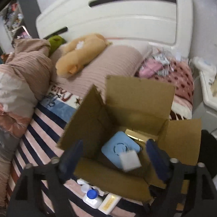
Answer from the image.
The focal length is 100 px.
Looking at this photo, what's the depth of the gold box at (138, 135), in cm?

26.6 cm

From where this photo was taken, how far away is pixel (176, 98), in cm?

31.8 cm

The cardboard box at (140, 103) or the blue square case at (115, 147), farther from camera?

the blue square case

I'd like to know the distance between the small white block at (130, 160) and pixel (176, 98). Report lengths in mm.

278 mm

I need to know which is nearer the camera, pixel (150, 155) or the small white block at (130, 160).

pixel (150, 155)

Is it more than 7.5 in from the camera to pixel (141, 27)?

yes

